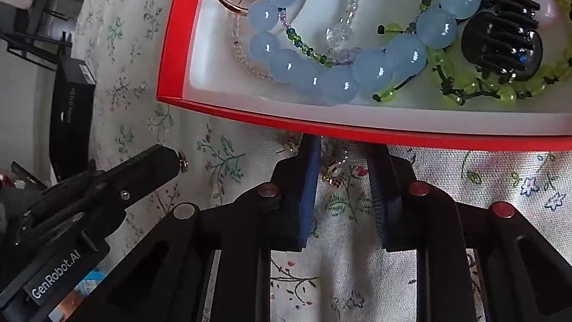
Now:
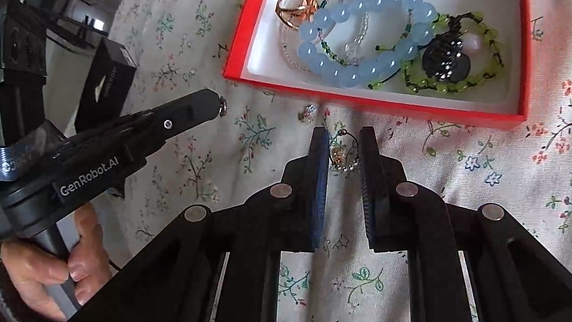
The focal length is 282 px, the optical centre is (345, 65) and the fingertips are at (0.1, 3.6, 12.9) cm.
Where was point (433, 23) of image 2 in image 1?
out of view
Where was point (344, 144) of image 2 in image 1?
[342, 173]
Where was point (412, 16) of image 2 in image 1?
out of view
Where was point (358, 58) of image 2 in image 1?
[349, 50]
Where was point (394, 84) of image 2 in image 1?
[420, 92]
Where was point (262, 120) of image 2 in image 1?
[227, 143]
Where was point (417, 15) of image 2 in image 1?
out of view
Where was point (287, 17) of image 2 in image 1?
out of view
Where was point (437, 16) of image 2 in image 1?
out of view
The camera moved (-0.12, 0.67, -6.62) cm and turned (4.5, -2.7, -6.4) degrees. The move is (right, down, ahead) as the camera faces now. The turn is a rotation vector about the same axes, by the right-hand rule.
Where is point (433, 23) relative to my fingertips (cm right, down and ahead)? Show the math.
Match in image 1: out of view, so can't triangulate
Depth by eye: about 14.6 cm
Right of the camera: about 4.8 cm
Down from the camera: about -2.3 cm
From the fingertips = (right, down, depth) - fingertips = (4.8, -2.3, 14.6) - (0.1, 3.6, 12.9) = (4.7, -5.9, 1.7) cm
If I closed now, would that point be between the fingertips? no
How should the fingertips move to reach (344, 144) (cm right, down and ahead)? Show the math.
Match in image 1: (342, 173)
Lens distortion: small
Without the rotation = (342, 173) rotated by (-4.5, 2.7, 6.4) degrees = (342, 199)
Parallax in y = 199 - 144 = 55 px
Pixels from centre = 199 - 65 = 134 px
Depth = (focal length * move down - pixels from centre * move ahead) / parallax = (282 * 0.67 - 134 * (-6.62)) / 55 = (188.94 - (-887.08)) / 55 = 1076.02 / 55 = 19.6 cm
Right of the camera = (x - centre x) * depth / focal length = (344 - 345) * 19.6 / 282 = -0.1 cm
Down from the camera = (y - centre y) * depth / focal length = (144 - 65) * 19.6 / 282 = 5.5 cm
From the fingertips = (right, down, depth) - fingertips = (-0.1, 5.5, 19.6) - (0.1, 3.6, 12.9) = (-0.2, 1.9, 6.7) cm
If I closed now, would that point be between the fingertips? no
